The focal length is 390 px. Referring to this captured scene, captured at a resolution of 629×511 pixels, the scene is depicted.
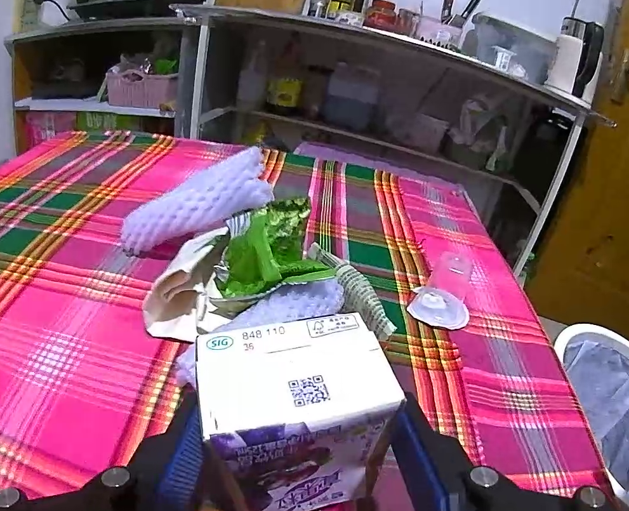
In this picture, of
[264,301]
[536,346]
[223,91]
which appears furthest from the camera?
[223,91]

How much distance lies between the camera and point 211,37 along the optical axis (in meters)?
0.917

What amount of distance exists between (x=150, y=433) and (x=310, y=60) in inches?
49.42

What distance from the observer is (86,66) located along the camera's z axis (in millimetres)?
1034

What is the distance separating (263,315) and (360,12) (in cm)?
126.7

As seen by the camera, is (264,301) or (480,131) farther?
(480,131)

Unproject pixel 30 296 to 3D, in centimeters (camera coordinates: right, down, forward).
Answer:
(-18.4, 2.2, 20.3)

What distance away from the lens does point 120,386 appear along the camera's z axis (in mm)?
168

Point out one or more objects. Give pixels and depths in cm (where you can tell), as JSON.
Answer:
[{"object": "white foam net", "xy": [198, 204]}, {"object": "table stand grey shelves", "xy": [370, 45]}, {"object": "clear plastic cup", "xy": [446, 292]}, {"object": "green wrapper", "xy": [268, 248], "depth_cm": 20.4}]

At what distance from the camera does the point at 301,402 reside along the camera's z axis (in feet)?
0.289

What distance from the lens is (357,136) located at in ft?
3.946

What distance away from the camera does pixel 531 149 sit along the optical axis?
1.171 m

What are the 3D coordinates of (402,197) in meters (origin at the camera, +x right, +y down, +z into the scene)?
(0.104, -0.070, 0.451)

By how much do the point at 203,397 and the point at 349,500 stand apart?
3.28 inches

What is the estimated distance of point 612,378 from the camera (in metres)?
0.349

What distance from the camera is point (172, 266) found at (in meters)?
0.192

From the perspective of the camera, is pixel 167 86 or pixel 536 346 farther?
pixel 167 86

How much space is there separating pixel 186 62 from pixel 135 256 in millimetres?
847
